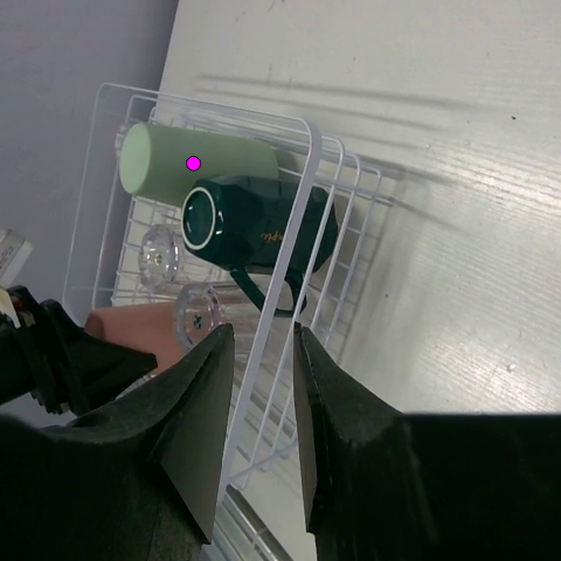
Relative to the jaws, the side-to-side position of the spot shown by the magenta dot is 69 mm left.
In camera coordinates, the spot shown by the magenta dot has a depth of 391 mm.
